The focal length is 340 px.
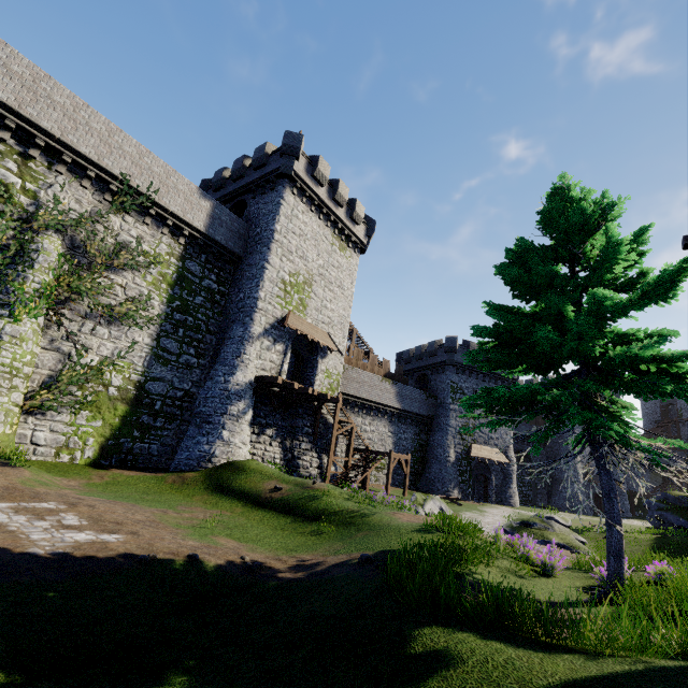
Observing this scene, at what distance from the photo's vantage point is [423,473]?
120ft

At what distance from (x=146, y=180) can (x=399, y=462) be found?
25.8 meters

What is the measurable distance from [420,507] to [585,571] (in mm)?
11896

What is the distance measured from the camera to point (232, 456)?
18.3 m

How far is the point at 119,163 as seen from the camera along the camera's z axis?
17562 mm

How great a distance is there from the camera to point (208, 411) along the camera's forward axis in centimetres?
1870

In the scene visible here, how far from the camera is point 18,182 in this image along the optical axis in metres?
14.7

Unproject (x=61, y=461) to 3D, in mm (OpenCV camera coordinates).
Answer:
(-12606, 5258, 15367)

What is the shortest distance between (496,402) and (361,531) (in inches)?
237

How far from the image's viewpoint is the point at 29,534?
6.99m

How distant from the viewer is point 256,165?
993 inches

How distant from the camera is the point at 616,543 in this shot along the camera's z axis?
24.2 feet

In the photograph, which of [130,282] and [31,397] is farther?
[130,282]

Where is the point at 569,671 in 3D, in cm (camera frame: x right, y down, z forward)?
(215, 313, 329)

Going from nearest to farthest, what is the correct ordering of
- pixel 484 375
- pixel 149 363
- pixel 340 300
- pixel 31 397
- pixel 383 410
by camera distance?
pixel 31 397 < pixel 149 363 < pixel 340 300 < pixel 383 410 < pixel 484 375

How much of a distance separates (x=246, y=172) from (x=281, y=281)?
10235 millimetres

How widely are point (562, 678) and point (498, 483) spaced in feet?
131

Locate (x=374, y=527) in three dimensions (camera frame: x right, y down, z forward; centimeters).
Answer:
(98, 584, 1096)

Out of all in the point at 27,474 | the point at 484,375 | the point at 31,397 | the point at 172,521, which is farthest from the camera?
the point at 484,375

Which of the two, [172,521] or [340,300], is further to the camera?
[340,300]

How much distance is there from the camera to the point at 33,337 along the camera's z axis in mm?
14305

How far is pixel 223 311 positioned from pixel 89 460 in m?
10.7

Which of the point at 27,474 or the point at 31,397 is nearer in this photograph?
the point at 27,474
